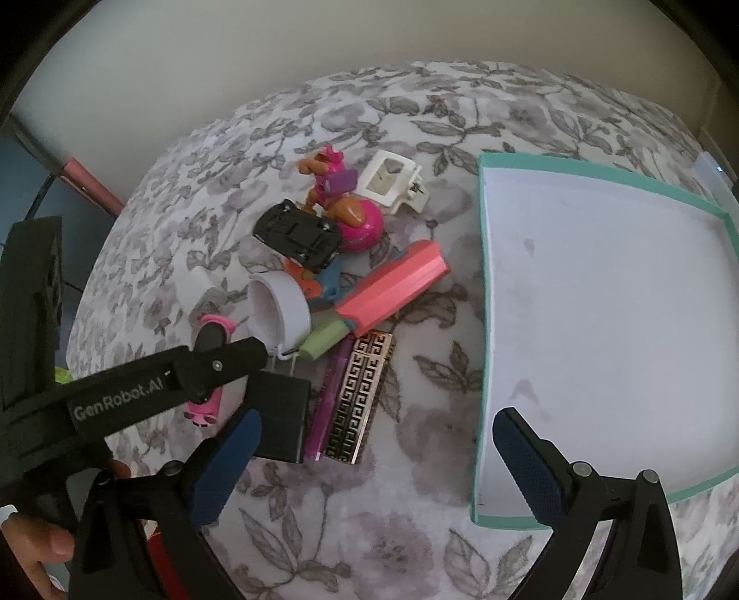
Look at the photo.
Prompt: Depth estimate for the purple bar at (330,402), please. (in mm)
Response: 160 mm

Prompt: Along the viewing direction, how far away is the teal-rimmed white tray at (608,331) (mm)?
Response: 134 mm

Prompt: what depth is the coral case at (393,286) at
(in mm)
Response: 154 mm

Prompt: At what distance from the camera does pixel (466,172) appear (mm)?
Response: 205 mm

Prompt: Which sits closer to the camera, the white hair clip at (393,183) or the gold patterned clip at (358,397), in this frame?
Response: the gold patterned clip

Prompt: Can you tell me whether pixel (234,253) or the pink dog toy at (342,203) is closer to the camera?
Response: the pink dog toy at (342,203)

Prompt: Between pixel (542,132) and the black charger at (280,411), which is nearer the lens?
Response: the black charger at (280,411)

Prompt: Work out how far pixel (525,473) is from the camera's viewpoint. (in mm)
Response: 75 mm

